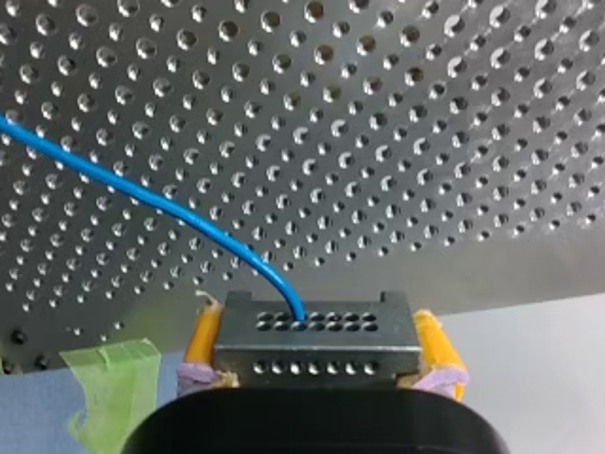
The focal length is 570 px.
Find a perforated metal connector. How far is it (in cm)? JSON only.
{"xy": [350, 347], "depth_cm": 11.2}
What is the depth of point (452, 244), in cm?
34.5
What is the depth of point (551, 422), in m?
0.597
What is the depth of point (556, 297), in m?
0.375
